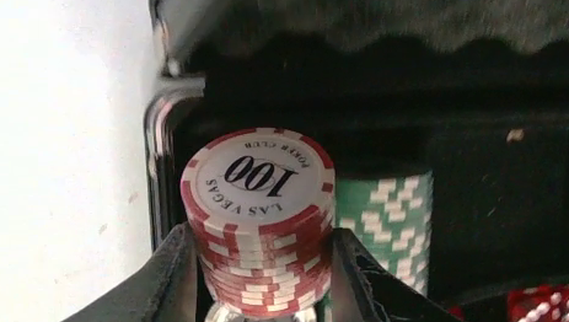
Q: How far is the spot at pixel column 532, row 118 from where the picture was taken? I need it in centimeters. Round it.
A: 20 centimeters.
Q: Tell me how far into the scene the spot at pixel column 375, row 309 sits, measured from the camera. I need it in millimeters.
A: 88 millimeters.
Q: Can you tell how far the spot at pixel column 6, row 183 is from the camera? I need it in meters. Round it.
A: 0.17 meters.
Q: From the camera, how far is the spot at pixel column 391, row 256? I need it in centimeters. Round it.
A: 17 centimeters.
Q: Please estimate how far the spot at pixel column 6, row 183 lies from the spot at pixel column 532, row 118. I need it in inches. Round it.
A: 7 inches.
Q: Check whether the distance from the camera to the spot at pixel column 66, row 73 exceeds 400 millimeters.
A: Nope.
